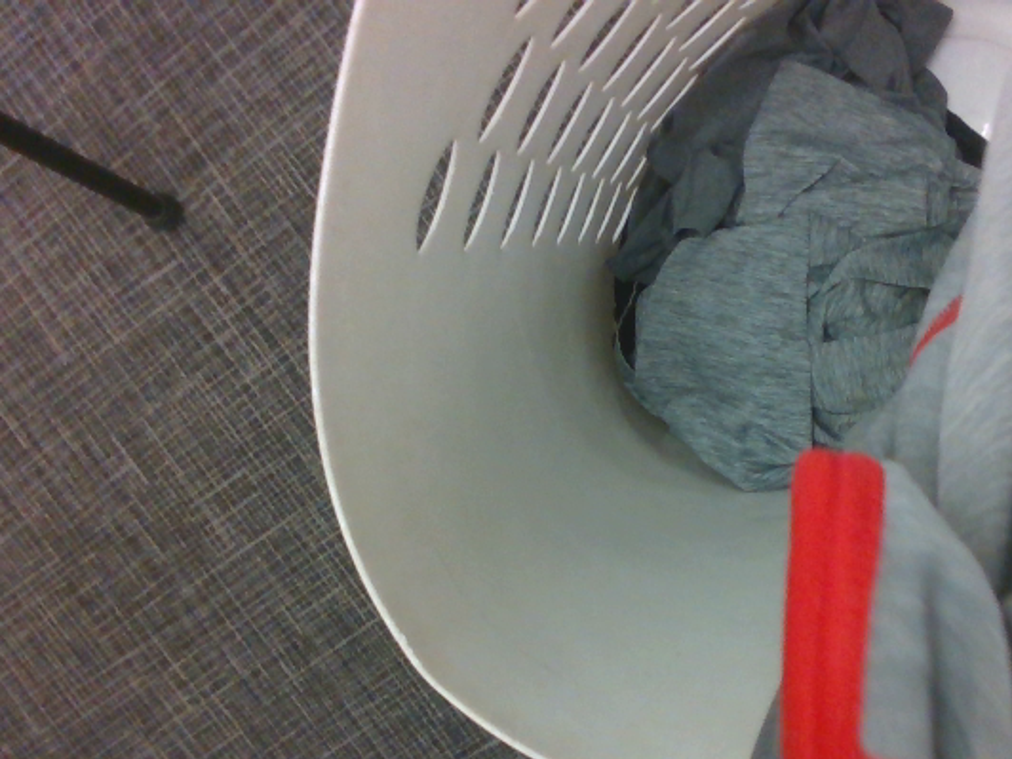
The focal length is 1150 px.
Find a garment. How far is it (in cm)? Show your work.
Pixel: (775, 324)
Opposite edges: (700, 453), (908, 112)
Span in the image = √((908 - 700)² + (453 - 112)²) = 399 px
Real span ≈ 28.5 cm
Depth = focal length × real span / span in the image = 1150 × 28.5 / 399 = 82.1 cm
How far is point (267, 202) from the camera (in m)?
1.03
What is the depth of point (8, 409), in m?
1.11
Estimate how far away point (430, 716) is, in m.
1.10
